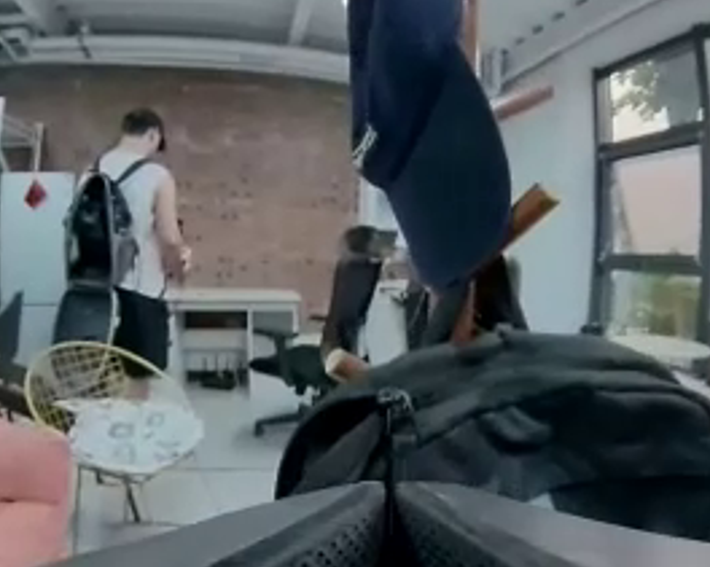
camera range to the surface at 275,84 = 312.9 centimeters
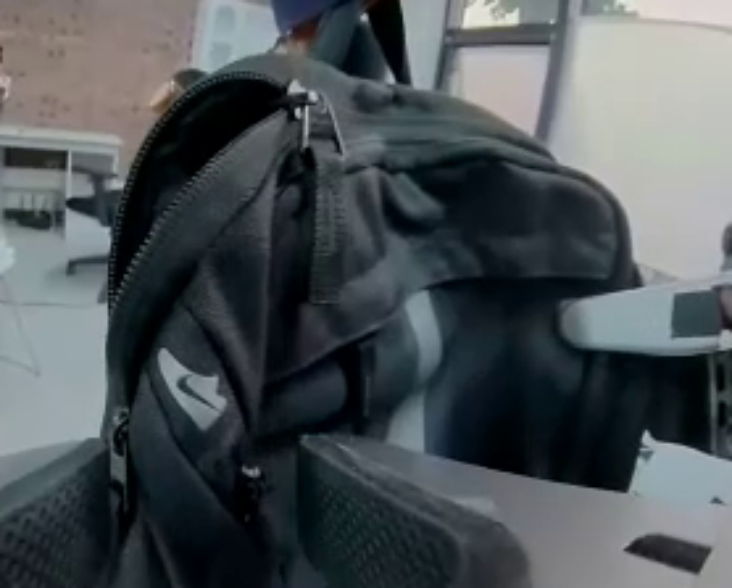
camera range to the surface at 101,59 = 213.3 centimeters
